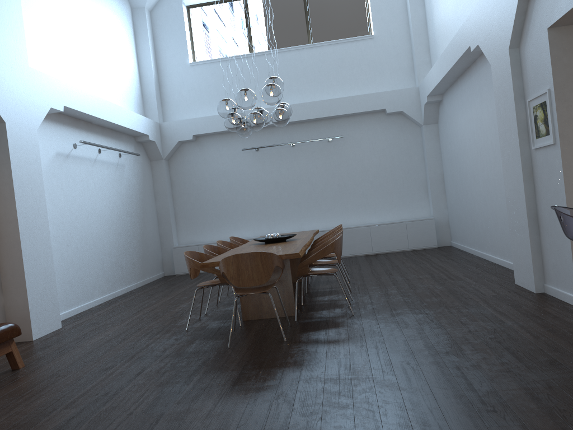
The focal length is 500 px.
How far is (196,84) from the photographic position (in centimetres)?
1107

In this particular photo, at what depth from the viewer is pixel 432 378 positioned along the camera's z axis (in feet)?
10.4

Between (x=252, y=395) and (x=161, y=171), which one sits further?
(x=161, y=171)

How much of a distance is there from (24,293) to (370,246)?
6.61 m

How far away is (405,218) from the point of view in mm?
10679

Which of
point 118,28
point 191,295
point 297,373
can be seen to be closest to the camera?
point 297,373

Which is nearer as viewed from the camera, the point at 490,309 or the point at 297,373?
the point at 297,373

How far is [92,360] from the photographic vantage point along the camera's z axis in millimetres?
4562

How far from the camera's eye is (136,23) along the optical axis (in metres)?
10.9

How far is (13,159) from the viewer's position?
5776mm

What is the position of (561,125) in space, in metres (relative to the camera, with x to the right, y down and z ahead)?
(2.46, -0.80, 4.44)

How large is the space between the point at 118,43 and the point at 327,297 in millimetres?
6979

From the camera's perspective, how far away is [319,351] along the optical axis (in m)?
4.01

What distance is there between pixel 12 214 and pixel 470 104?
661 cm

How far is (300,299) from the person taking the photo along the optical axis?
249 inches

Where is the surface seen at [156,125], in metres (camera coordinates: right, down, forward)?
(-2.80, -1.94, 10.72)

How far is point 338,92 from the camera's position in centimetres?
1075

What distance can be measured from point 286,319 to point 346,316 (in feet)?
2.13

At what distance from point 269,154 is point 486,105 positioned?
5.08m

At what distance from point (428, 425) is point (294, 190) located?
855cm

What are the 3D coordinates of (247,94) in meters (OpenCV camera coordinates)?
(-0.43, -1.32, 5.45)

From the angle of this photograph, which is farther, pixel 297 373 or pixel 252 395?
pixel 297 373

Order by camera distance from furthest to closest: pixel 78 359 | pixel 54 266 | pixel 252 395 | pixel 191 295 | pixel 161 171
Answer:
pixel 161 171 → pixel 191 295 → pixel 54 266 → pixel 78 359 → pixel 252 395
